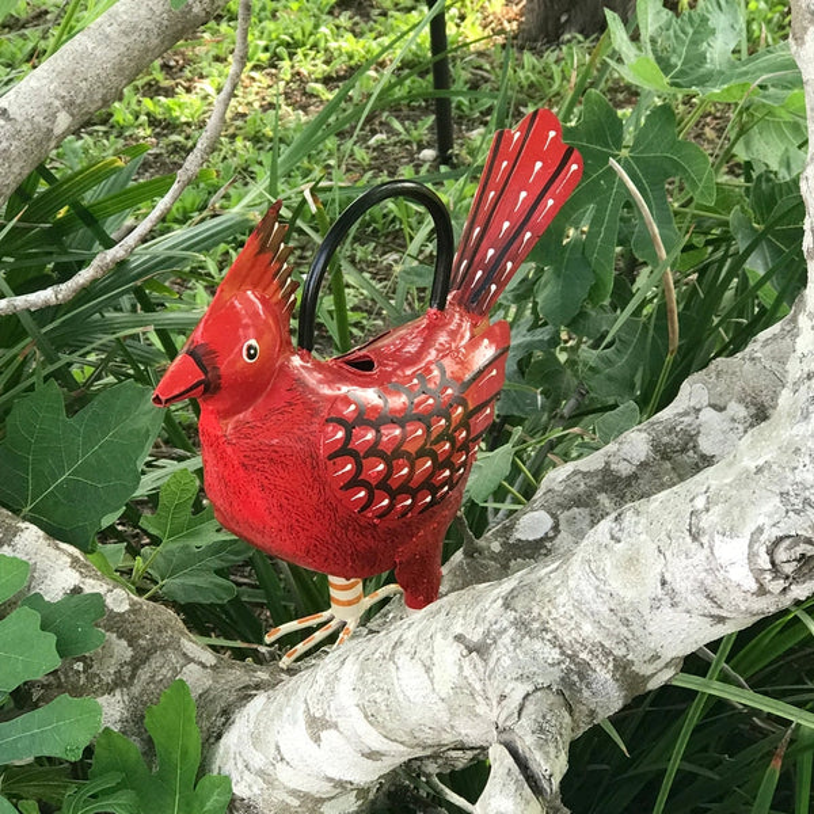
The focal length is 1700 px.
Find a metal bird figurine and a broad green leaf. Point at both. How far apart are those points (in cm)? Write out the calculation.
Metal bird figurine: pixel (373, 399), depth ≈ 96.2 cm
Broad green leaf: pixel (612, 194), depth ≈ 121.2 cm
Offset across the image ≈ 22.2 cm
Depth offset = 121.2 - 96.2 = 25.0 cm
Distance = sqrt(offset across the image^2 + depth offset^2) = sqrt(22.2^2 + 25.0^2) = 33.4 cm
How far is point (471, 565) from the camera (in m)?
1.088
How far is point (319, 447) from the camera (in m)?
0.951
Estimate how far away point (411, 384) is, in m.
0.976
